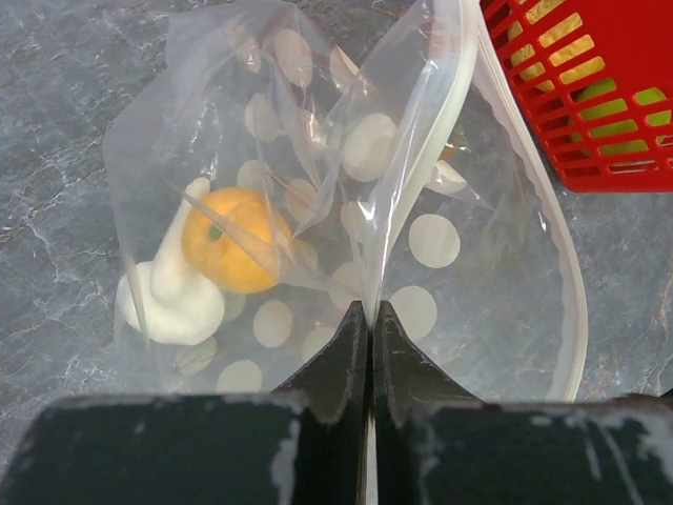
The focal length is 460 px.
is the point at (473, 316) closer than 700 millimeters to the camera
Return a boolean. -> true
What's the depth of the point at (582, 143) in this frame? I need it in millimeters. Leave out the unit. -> 320
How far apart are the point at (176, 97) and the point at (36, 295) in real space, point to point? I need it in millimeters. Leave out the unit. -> 154
